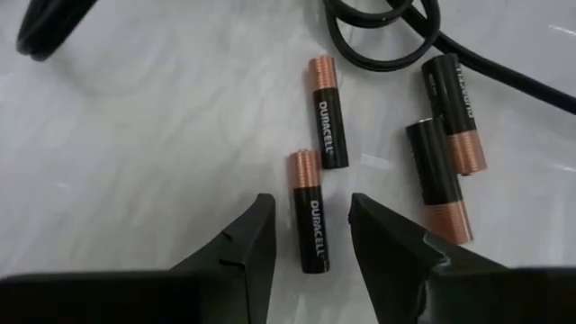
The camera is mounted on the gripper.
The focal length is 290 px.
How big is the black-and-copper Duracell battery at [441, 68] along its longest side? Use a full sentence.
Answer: At its longest, the black-and-copper Duracell battery at [441, 68] measures roughly 48 millimeters.
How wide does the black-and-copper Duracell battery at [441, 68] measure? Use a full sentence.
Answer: A grasp on the black-and-copper Duracell battery at [441, 68] requires a jaw opening of about 12 millimeters.
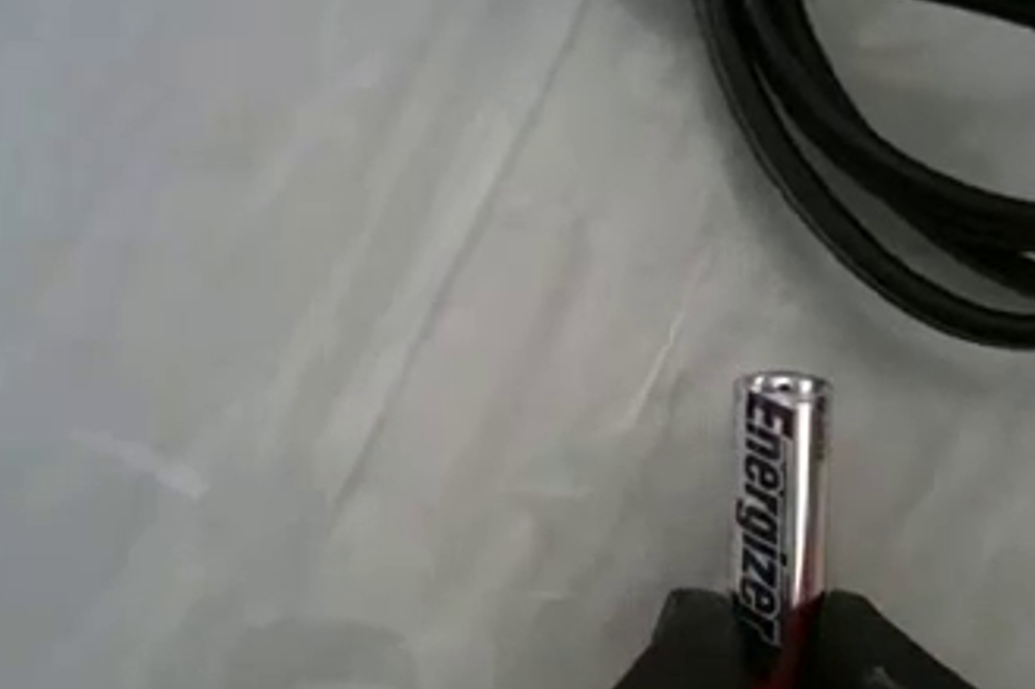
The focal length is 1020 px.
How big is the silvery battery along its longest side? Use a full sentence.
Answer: At its longest, the silvery battery measures roughly 27 millimeters.
